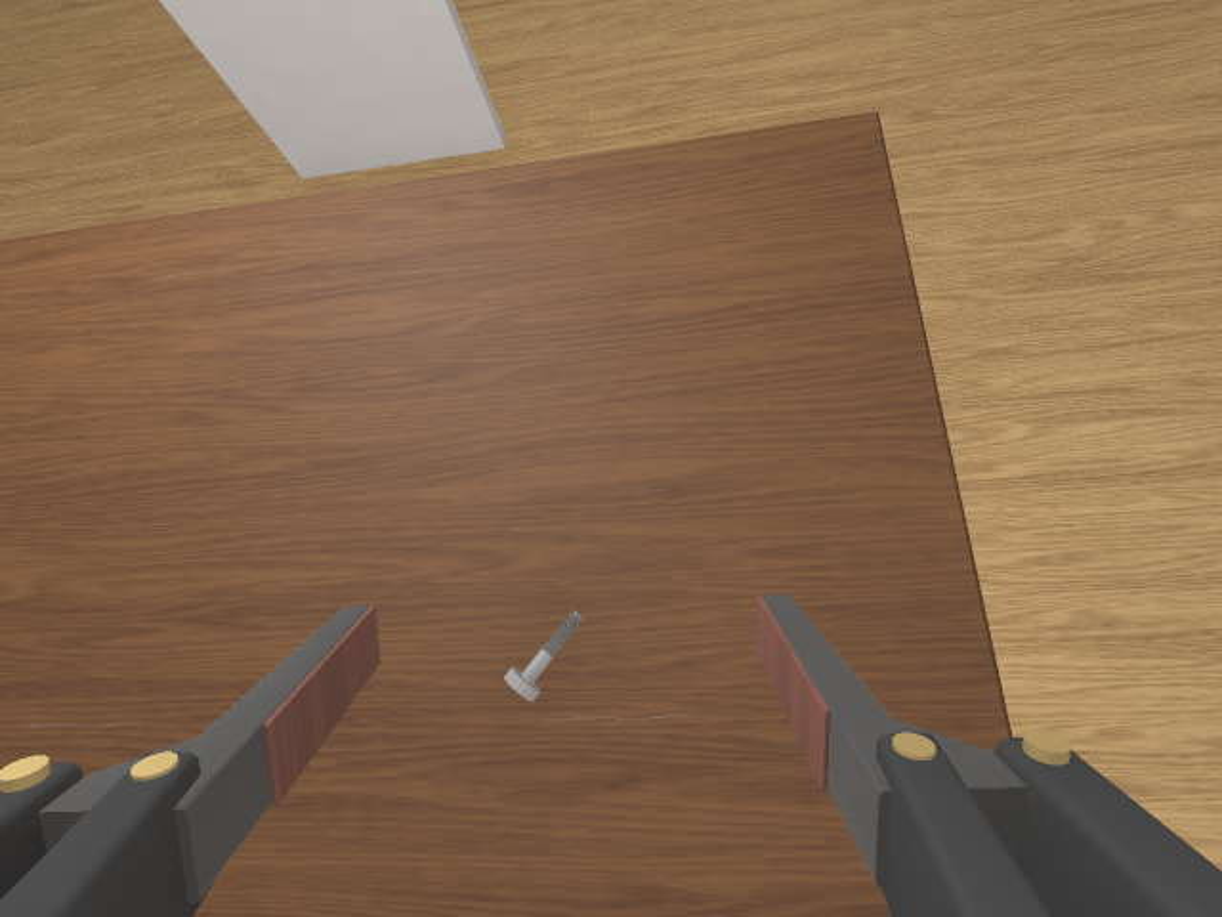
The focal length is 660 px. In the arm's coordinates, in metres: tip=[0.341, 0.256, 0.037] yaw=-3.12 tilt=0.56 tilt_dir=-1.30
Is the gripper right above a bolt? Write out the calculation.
Bolt: pixel (541, 661)
Going straight down, the gripper lands at: (647, 669)
Error right in the picture ≈ -0.040 m
Error up in the picture ≈ 0.004 m
Picture right, in the arm's axes = (cos(yaw), sin(yaw)) = (cos(-3.12), sin(-3.12)) = (-1.000, -0.022)
Picture up, in the arm's axes = (-sin(yaw), cos(yaw)) = (0.022, -1.000)
Move = error right × picture right + error up × picture up = -0.040 × (-1.000, -0.022) + 0.004 × (0.022, -1.000) = (0.040, -0.003) m
Target = tip + move = (0.341, 0.256) + (0.040, -0.003) = (0.381, 0.253) m
Distance to move = √(0.040² + (-0.003)²) = 0.040 m
Lined up (within 0.02 m)? 0.040 ≥ 0.02, so no
